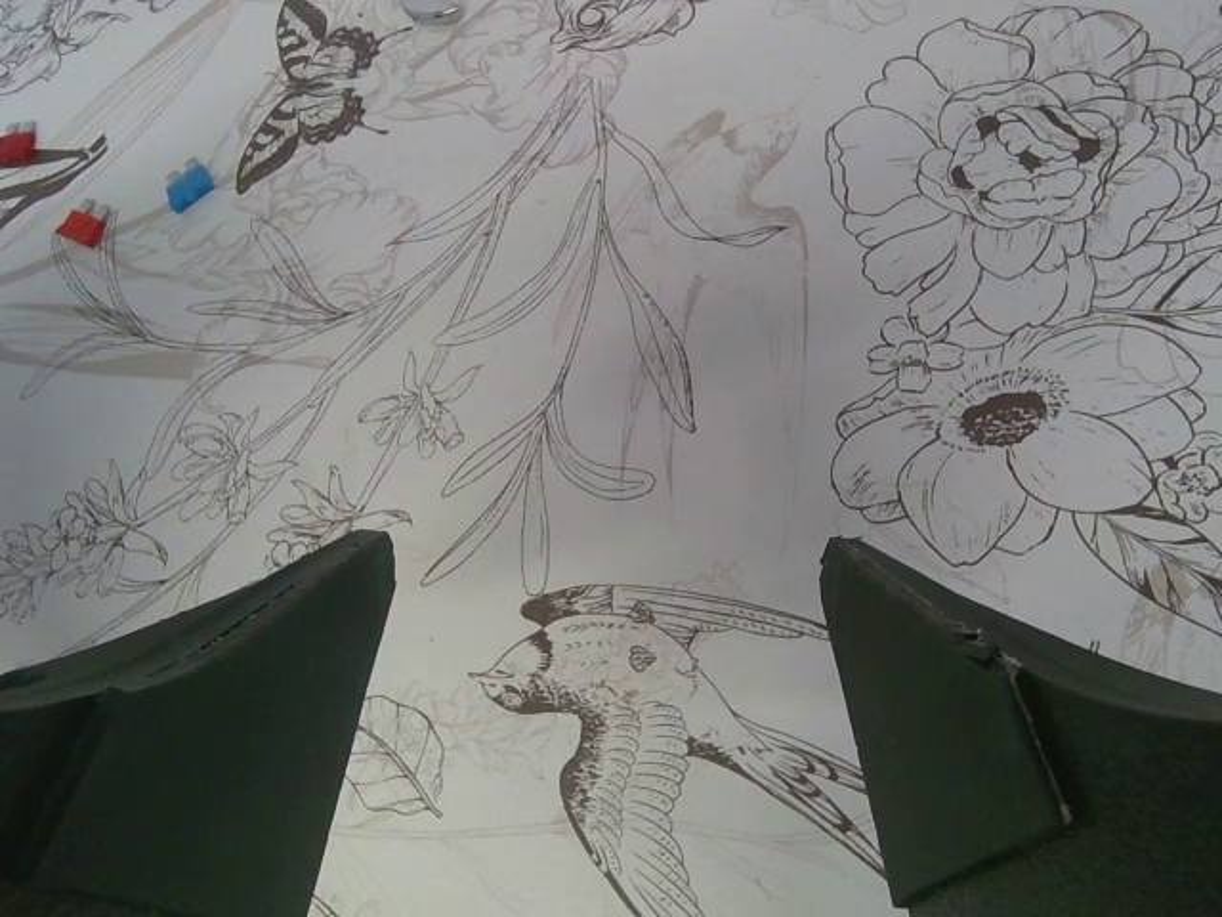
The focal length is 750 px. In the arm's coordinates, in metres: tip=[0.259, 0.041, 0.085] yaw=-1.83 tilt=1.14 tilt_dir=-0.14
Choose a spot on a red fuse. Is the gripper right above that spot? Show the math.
Red fuse: at (83, 228)
Spot straight below the gripper: (665, 586)
Offset right in the image: about -0.243 m
Offset up in the image: about 0.151 m
Image right, in the arm's axes = (cos(yaw), sin(yaw)) = (cos(-1.83), sin(-1.83)) = (-0.256, -0.967)
Image up, in the arm's axes = (-sin(yaw), cos(yaw)) = (0.967, -0.256)
Move = offset right * image right + offset up * image up = -0.243 * (-0.256, -0.967) + 0.151 * (0.967, -0.256) = (0.208, 0.196) m
Goal = tip + move = (0.259, 0.041) + (0.208, 0.196) = (0.467, 0.237) m
Length of the move = sqrt(0.208^2 + 0.196^2) = 0.286 m
Lined up (within 0.02 m)? 0.286 >= 0.02, so no
